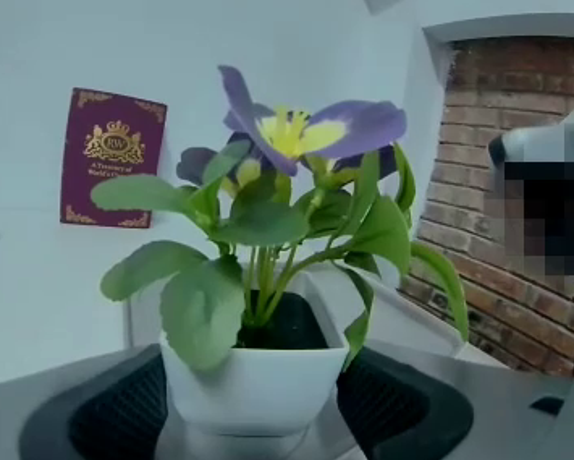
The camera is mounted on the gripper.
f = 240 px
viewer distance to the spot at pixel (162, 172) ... 42.5 cm
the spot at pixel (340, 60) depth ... 58.6 cm
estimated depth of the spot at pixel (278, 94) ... 51.7 cm
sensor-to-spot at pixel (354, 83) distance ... 63.5 cm
